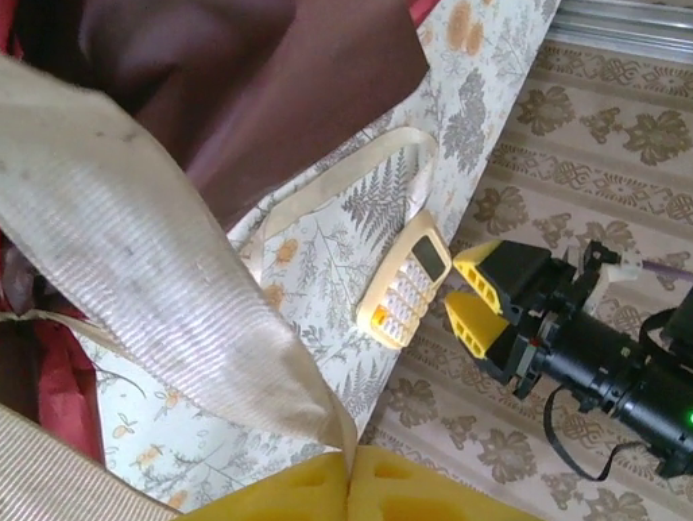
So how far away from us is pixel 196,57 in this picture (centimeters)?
That's 14.1 cm.

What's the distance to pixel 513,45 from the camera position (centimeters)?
57.1 cm or so.

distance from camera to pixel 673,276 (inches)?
23.4 in.

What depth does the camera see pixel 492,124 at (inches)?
Estimated at 24.0 in.

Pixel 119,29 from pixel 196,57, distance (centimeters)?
2.9 cm or so.

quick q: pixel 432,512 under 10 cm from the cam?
Yes

